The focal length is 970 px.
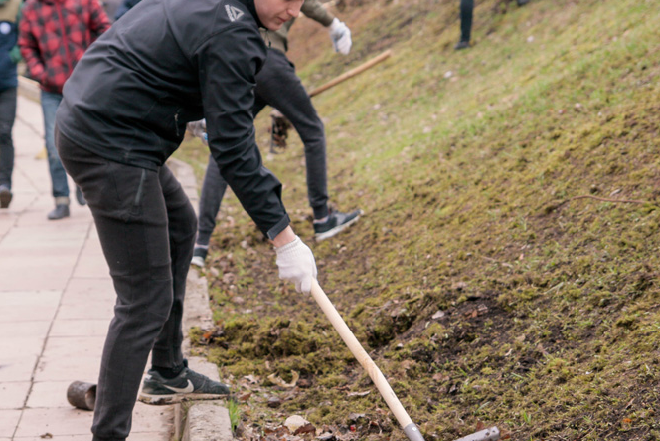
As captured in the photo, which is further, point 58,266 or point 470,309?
point 58,266

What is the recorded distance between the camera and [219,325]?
4.91m

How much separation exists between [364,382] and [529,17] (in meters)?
6.62

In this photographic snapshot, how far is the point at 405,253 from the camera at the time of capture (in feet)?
17.5

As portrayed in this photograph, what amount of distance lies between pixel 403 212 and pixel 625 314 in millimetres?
2473

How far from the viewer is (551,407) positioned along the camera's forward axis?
3.44 metres

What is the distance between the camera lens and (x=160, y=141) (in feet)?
10.4

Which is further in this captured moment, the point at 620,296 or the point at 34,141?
the point at 34,141

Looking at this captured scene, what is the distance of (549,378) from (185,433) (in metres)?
1.36

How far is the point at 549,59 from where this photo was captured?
314 inches

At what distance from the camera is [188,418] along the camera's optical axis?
3604 mm

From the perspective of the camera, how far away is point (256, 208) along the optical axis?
310cm

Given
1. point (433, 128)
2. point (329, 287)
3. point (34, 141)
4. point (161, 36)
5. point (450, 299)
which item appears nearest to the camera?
point (161, 36)

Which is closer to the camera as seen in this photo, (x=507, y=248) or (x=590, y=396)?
(x=590, y=396)

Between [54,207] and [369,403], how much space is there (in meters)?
5.30

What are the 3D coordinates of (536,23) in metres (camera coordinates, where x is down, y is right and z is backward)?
(-1.91, 2.00, -9.53)

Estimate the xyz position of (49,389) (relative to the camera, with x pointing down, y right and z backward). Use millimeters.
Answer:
(769, -1277, -4331)

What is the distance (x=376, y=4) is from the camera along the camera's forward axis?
14770mm

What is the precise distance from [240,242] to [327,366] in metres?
2.47

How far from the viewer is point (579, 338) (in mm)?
3747

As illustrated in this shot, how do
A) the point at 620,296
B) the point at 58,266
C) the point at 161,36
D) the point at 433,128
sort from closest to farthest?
the point at 161,36 < the point at 620,296 < the point at 58,266 < the point at 433,128

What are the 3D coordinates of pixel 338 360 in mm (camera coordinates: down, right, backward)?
(625, 36, -4329)

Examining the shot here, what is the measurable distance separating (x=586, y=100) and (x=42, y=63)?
13.3ft
